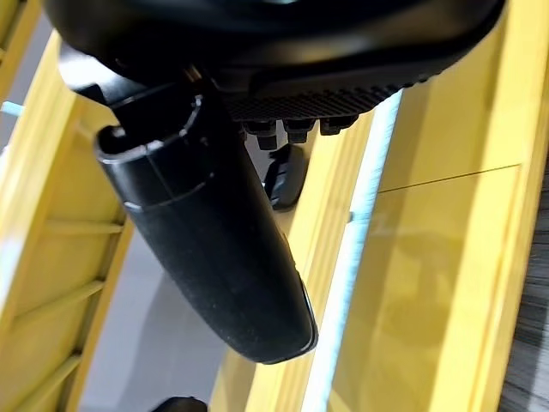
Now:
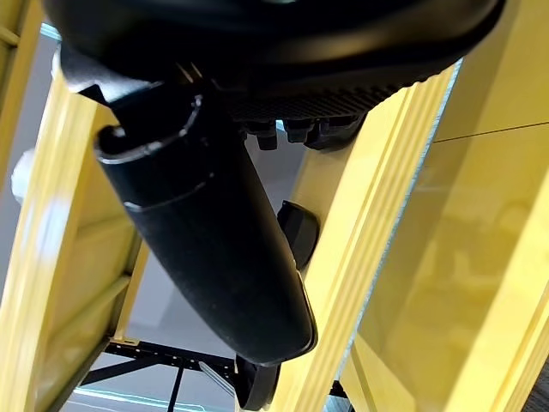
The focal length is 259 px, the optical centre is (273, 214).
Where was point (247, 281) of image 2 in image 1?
on the gripper
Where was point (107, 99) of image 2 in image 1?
on the gripper
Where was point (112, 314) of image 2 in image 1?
[59, 402]
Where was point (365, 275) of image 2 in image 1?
hidden
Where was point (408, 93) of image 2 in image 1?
[330, 169]
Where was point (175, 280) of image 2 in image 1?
on the gripper
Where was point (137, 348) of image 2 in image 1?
out of view
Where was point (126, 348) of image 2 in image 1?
out of view
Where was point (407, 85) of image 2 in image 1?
on the gripper
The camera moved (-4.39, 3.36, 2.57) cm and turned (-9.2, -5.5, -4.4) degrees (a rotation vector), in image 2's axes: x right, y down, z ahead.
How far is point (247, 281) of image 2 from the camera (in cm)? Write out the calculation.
Match in image 1: it moves with the camera, so can't triangulate
Depth ~ 6.4 cm
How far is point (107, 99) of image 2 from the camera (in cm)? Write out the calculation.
Match in image 1: it moves with the camera, so can't triangulate
Depth ~ 4.8 cm
